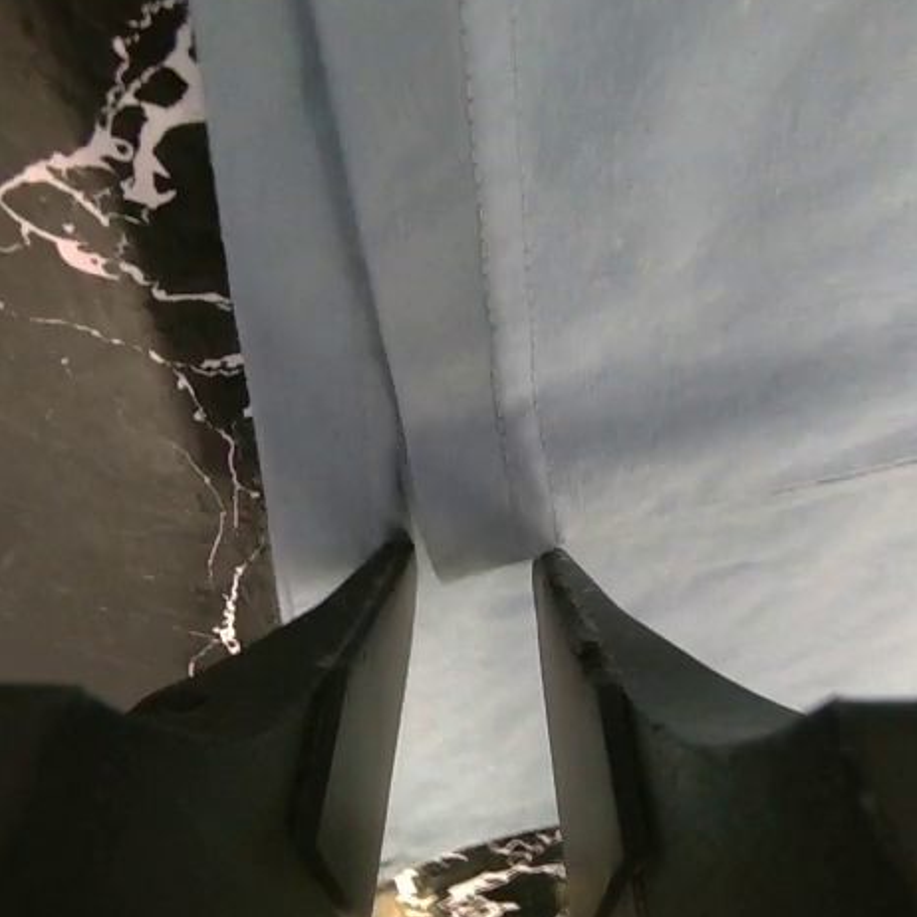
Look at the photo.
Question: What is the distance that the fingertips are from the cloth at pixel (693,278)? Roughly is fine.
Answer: 7cm

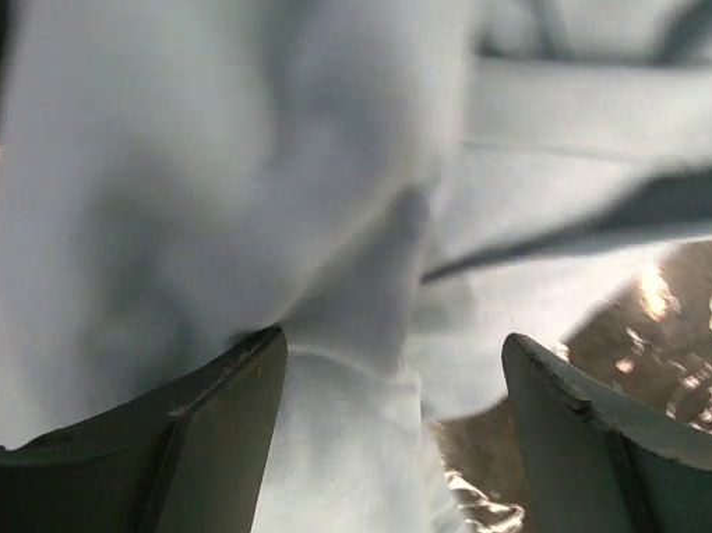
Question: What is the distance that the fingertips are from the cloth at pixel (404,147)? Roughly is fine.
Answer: 5cm

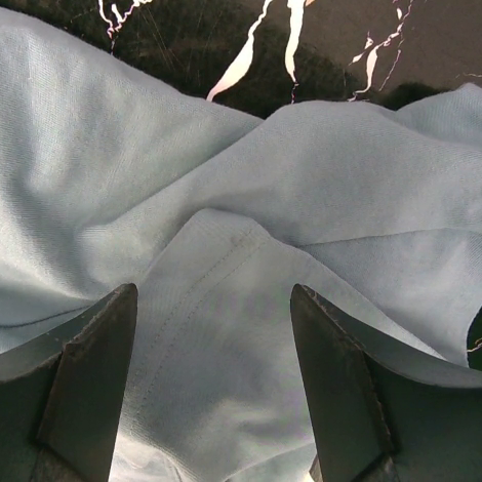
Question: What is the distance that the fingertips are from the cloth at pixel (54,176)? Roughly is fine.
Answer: 7cm

